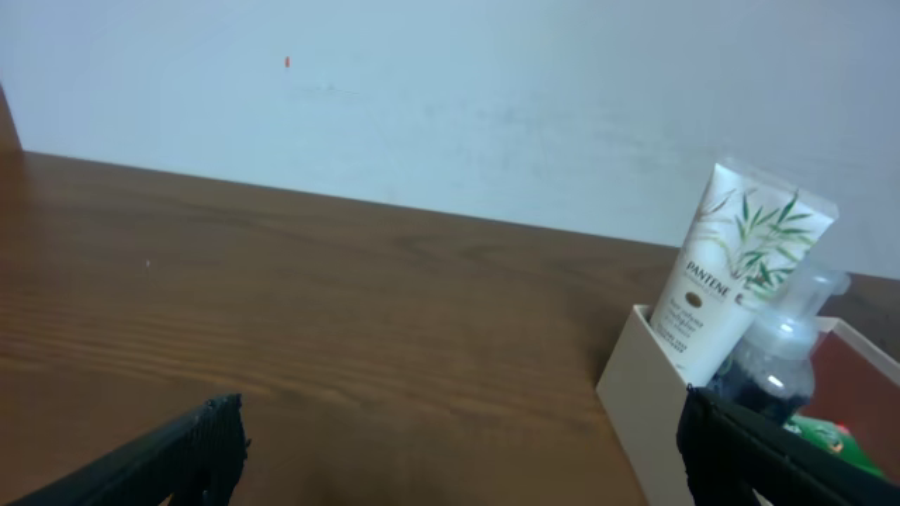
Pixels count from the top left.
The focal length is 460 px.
Between saying the tube is on the photo's right and saying it is on the photo's left, which is the mistake, the first or the second?
[1] the second
[2] the first
=> [1]
Which way should the camera turn, right or left, for the tube to leave the frame before whatever is at the centre of the current view does?
[1] right
[2] left
=> [2]
